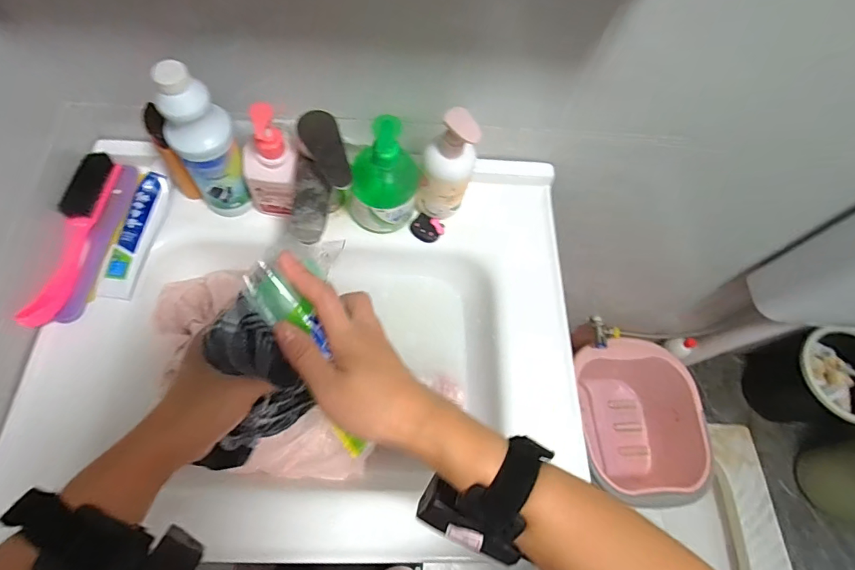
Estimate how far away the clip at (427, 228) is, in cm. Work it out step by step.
Edge pixels: (413, 219), (440, 237)
Physical span across the view ≈ 4.2 cm
Span in pixels = sqrt((440 - 413)^2 + (237 - 219)^2) = 32 px
Focal length ≈ 450 px
Distance = focal length * physical span / span in pixels = 450 * 4.2 / 32 = 59.1 cm
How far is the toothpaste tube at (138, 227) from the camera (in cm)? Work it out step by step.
Edge pixels: (162, 174), (109, 298)
Physical span across the view ≈ 16.2 cm
Span in pixels = sqrt((162 - 109)^2 + (298 - 174)^2) = 135 px
Distance = focal length * physical span / span in pixels = 450 * 16.2 / 135 = 54.0 cm
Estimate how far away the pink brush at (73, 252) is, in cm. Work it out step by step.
Edge pixels: (103, 152), (34, 328)
Physical span across the view ≈ 22.1 cm
Span in pixels = sqrt((103 - 34)^2 + (328 - 152)^2) = 189 px
Distance = focal length * physical span / span in pixels = 450 * 22.1 / 189 = 52.6 cm
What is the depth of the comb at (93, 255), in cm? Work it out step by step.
Edge pixels: (133, 167), (66, 323)
Physical span across the view ≈ 20.4 cm
Span in pixels = sqrt((133 - 66)^2 + (323 - 167)^2) = 170 px
Distance = focal length * physical span / span in pixels = 450 * 20.4 / 170 = 54.0 cm
